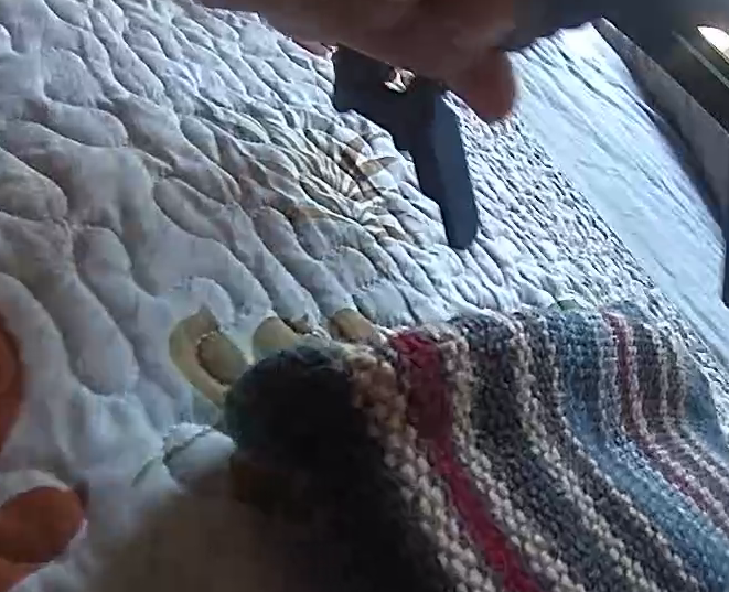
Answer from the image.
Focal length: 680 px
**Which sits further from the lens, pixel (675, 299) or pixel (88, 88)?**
That's pixel (675, 299).

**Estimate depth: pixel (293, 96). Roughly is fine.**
I'd estimate 286 mm.

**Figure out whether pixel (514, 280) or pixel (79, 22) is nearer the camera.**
It looks like pixel (79, 22) is nearer.

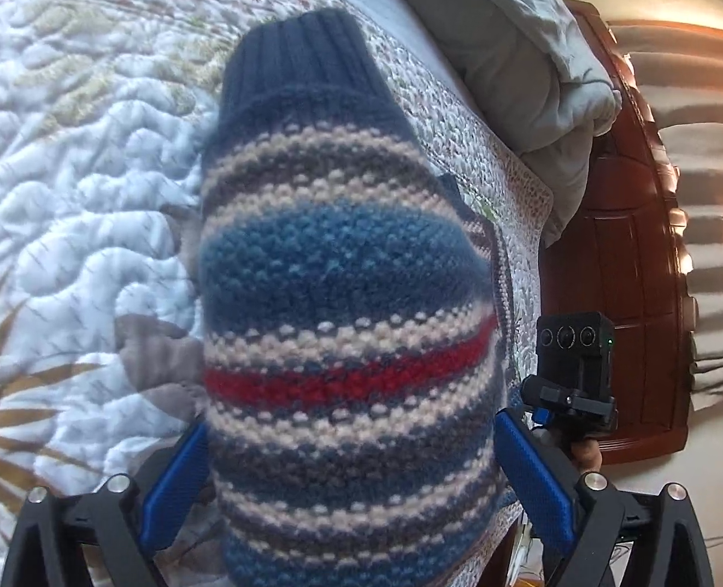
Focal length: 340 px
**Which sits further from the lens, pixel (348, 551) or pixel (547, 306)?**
That's pixel (547, 306).

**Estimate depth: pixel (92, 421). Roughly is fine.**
I'd estimate 75 mm.

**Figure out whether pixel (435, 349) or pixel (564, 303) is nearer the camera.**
It looks like pixel (435, 349) is nearer.

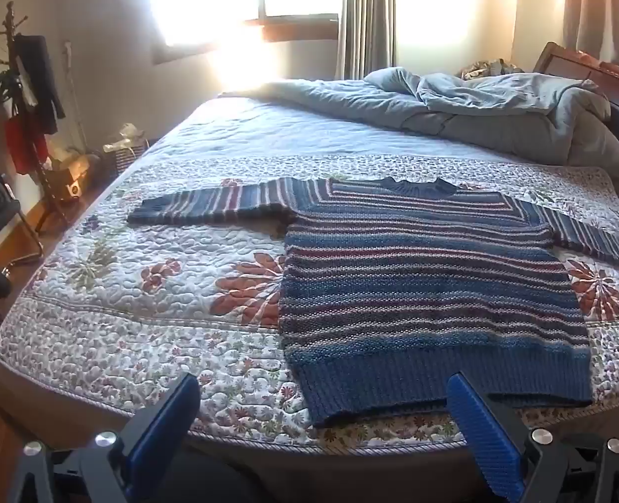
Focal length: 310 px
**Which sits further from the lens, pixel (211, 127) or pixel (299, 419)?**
That's pixel (211, 127).

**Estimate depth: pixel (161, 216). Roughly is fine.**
I'd estimate 606 mm.

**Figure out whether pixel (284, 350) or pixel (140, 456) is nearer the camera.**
It looks like pixel (140, 456) is nearer.

